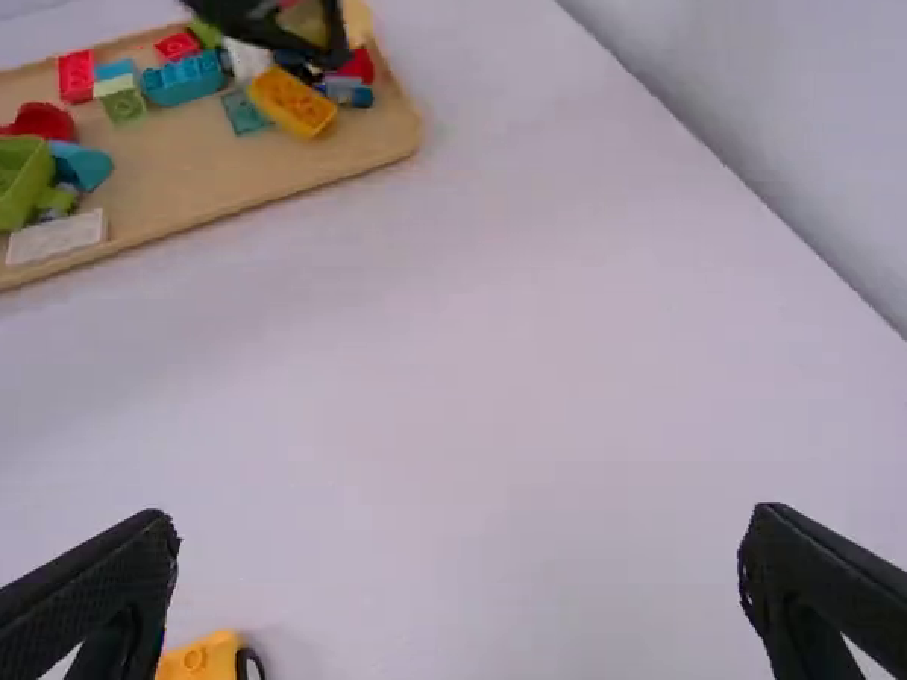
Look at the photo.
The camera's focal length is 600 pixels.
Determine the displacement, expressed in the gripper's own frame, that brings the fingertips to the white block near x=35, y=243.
left by 29.9 cm; down by 5.7 cm; forward by 32.3 cm
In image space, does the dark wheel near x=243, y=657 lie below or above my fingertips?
below
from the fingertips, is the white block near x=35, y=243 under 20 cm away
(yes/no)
no
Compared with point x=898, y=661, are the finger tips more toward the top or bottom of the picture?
top
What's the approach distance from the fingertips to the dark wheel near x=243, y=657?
around 10.0 cm
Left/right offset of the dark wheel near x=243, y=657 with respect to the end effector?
left by 9.7 cm
